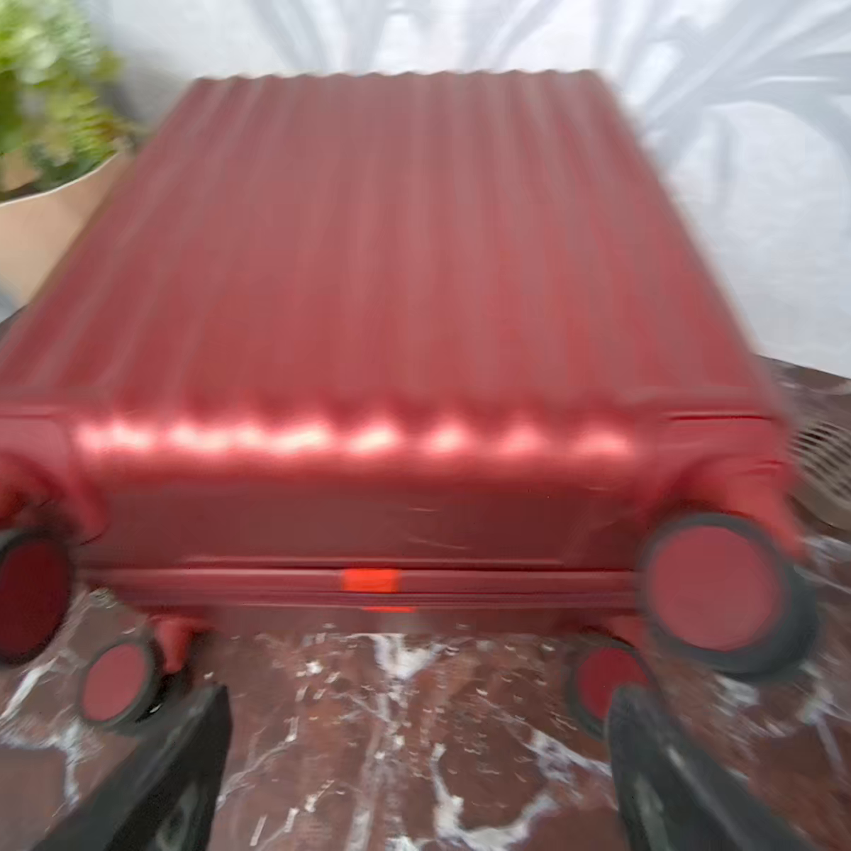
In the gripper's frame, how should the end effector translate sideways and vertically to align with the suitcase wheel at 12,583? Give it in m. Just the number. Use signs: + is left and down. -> [0.172, 0.057]
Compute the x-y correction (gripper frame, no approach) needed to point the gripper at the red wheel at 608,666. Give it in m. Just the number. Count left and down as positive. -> [-0.129, 0.191]
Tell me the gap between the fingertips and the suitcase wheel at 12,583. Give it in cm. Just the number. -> 20.3
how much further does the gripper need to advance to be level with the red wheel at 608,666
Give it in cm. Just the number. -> 16.2
